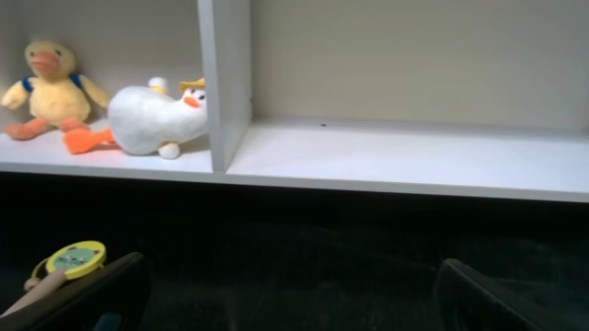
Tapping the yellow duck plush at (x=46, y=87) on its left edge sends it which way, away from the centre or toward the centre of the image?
toward the centre
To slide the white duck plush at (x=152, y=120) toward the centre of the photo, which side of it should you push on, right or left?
left
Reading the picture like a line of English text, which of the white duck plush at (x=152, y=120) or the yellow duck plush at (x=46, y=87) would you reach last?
the white duck plush
